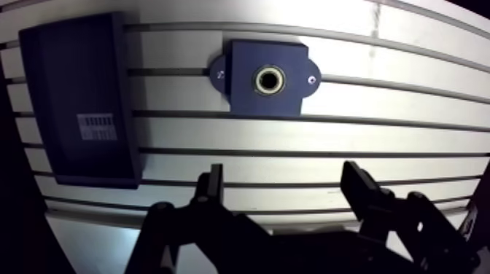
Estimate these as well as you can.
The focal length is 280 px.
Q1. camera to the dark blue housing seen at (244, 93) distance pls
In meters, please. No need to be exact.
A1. 0.28m.

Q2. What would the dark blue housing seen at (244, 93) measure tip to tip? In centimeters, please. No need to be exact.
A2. 12cm.

